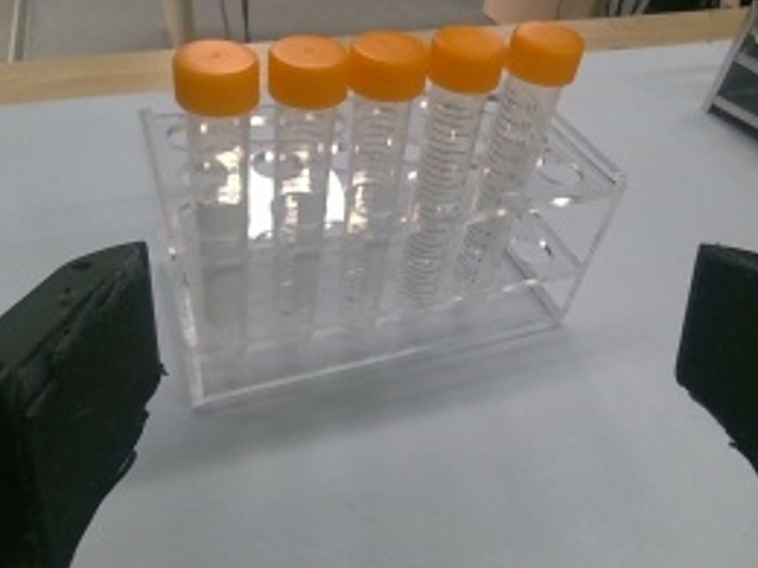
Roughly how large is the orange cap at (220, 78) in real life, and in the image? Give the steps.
True size ≈ 1.9 cm
Opposite edges: (176, 78), (258, 78)
Apparent size = 258 − 176 = 82 px
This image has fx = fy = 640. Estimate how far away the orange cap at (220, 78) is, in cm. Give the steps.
Depth = focal length × true size / apparent size = 640 × 1.9 / 82 = 14.8 cm
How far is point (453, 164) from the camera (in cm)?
19.2
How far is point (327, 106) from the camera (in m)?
0.159
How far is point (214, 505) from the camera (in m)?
0.195
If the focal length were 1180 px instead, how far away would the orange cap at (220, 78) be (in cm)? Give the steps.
Depth = focal length × true size / apparent size = 1180 × 1.9 / 82 = 27.3 cm
